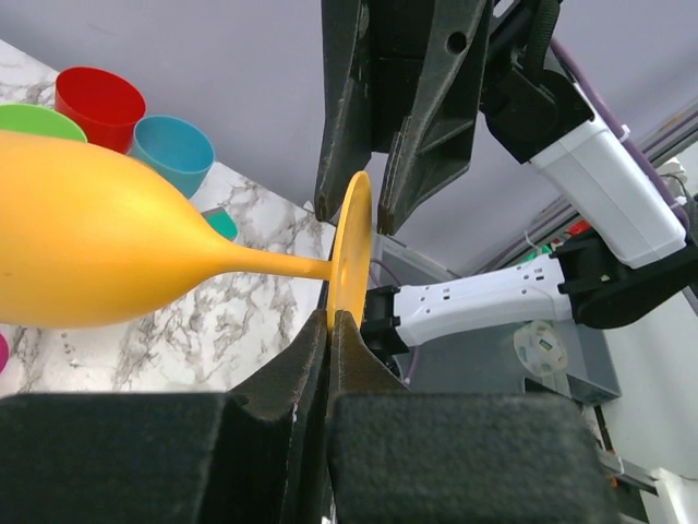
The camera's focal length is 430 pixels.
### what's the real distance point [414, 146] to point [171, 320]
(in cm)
45.2 cm

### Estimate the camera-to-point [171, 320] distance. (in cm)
53.0 cm

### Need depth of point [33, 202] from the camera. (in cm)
14.0 cm

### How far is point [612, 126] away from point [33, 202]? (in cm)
36.7 cm

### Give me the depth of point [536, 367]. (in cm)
87.5 cm

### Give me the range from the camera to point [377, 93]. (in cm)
20.9 cm

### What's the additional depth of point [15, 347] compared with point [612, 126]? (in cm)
10.3 cm

